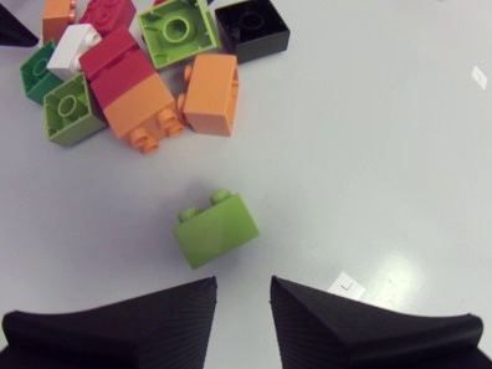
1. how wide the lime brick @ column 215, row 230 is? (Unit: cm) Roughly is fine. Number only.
2
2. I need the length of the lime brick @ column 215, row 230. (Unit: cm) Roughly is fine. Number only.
3
